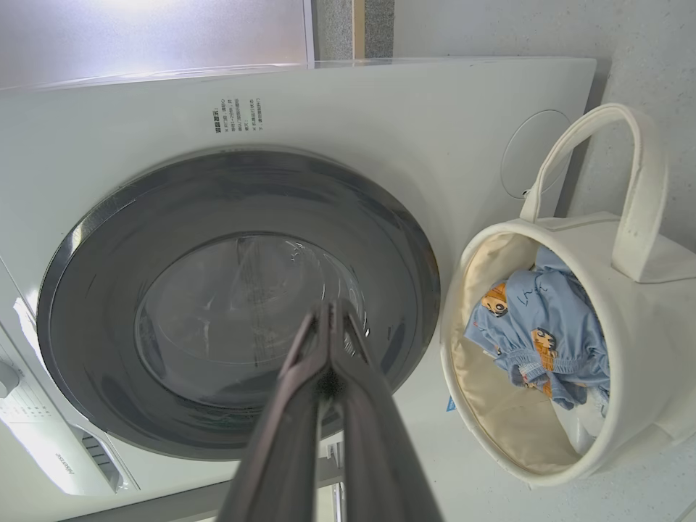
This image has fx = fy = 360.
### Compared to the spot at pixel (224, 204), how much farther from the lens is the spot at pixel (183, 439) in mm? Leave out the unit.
152

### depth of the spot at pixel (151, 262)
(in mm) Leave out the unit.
373

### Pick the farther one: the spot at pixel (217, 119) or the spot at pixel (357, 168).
spot at pixel (357, 168)

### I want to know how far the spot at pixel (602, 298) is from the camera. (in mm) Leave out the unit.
265

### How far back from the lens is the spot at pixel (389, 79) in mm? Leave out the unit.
354

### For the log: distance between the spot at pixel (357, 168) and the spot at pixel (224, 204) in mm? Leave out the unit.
148

